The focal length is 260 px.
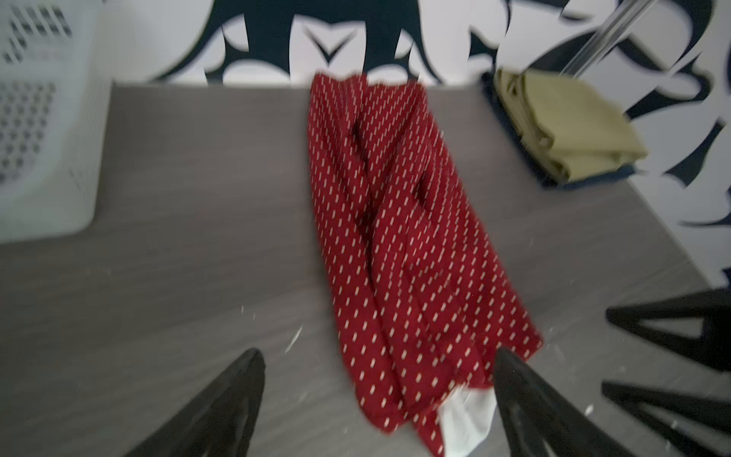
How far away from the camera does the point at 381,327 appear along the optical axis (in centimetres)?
22.7

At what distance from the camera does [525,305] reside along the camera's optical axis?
0.329 m

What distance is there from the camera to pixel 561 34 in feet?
1.752

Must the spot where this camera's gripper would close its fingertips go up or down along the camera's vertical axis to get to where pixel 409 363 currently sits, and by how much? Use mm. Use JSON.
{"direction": "down", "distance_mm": 59}

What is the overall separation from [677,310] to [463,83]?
49.2cm

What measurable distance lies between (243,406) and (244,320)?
0.182 metres

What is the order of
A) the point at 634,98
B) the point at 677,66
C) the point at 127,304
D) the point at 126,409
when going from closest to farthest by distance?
the point at 126,409 → the point at 127,304 → the point at 677,66 → the point at 634,98

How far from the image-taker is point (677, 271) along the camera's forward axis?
0.433 meters

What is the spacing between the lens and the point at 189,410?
0.211ft

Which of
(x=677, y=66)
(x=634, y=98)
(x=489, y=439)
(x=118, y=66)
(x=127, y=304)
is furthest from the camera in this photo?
(x=634, y=98)

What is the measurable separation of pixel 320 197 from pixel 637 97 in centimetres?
69.5

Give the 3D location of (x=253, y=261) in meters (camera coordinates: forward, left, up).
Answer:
(0.269, 0.127, -0.041)

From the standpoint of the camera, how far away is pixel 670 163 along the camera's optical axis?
0.508 m

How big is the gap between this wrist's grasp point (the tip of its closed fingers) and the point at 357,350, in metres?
0.137

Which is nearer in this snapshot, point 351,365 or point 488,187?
point 351,365

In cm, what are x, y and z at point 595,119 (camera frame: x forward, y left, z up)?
(44.8, -38.8, 16.3)

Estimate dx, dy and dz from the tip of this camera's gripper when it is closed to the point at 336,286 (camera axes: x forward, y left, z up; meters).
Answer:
(0.153, 0.035, -0.011)

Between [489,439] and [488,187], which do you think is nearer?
[489,439]

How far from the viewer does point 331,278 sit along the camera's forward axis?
0.256 m

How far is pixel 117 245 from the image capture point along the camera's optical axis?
0.243m

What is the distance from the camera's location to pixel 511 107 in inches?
18.22

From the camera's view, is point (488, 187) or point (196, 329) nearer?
point (196, 329)

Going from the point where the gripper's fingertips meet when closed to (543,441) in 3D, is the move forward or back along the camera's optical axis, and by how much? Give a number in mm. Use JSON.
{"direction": "back", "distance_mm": 24}

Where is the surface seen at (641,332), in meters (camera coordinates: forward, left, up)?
(0.222, -0.232, -0.093)

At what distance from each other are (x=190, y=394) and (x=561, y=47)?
2.704 feet

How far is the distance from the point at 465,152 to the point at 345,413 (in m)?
0.378

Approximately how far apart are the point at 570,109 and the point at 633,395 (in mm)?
440
